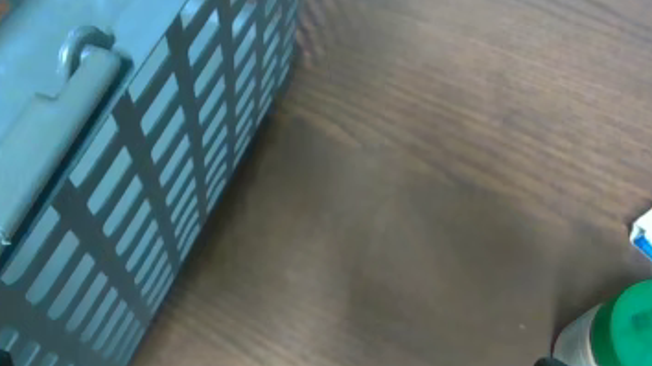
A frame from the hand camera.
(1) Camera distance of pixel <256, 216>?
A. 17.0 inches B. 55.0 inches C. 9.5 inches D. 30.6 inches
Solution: A
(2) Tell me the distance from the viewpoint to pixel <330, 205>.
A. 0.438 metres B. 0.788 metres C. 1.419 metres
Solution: A
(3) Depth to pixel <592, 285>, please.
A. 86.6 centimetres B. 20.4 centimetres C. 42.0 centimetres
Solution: C
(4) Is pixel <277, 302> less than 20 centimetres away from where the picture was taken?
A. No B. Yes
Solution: A
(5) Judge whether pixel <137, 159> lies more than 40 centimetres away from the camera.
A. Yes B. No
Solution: B
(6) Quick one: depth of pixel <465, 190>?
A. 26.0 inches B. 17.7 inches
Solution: B
